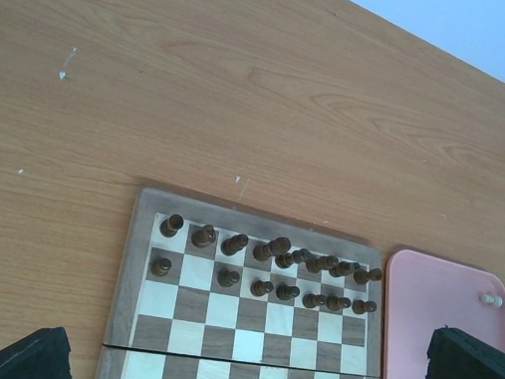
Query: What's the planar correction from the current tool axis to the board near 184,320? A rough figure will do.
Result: You'd move 6 centimeters left and 16 centimeters down.
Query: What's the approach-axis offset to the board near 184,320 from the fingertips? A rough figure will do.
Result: Approx. 20 centimeters.
